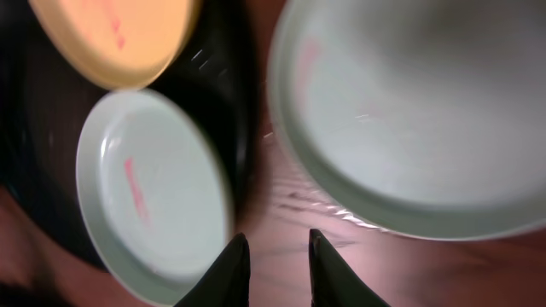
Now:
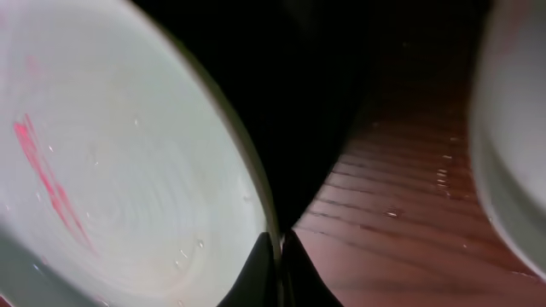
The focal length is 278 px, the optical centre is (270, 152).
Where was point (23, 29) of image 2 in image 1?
[131, 123]
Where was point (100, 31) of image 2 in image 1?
[160, 121]
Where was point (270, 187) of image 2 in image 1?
[231, 185]
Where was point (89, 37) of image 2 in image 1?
[155, 124]
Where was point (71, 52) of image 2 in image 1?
[148, 130]
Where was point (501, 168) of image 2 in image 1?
[327, 163]
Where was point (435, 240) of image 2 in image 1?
[317, 210]
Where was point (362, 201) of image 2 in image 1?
[276, 191]
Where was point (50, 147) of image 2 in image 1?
[134, 176]
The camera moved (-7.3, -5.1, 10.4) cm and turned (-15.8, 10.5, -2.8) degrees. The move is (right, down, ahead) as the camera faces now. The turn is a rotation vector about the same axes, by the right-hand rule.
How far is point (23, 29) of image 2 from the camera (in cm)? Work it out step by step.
Match in image 1: (131, 123)
Lens distortion: small
Corrected for the turn = (131, 123) rotated by (15.8, -10.5, 2.8) degrees = (49, 22)
Shift in x = 49 - 23 = 26 px
Pixels from centre = 49 - 270 = -221 px
Depth = (focal length · move right - pixels from centre · move ahead) / shift = (278 · (-7.3) - (-221) · 10.4) / 26 = (-2029.4 - (-2298.4)) / 26 = 269 / 26 = 10.3 cm
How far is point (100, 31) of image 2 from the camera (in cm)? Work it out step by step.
Match in image 1: (160, 121)
Lens distortion: small
Corrected for the turn = (160, 121) rotated by (15.8, -10.5, 2.8) degrees = (87, 23)
Shift in x = 87 - 100 = -13 px
Pixels from centre = 87 - 270 = -183 px
Depth = (focal length · move right - pixels from centre · move ahead) / shift = (278 · (-7.3) - (-183) · 10.4) / (-13) = (-2029.4 - (-1903.2)) / (-13) = -126.2 / (-13) = 9.7 cm
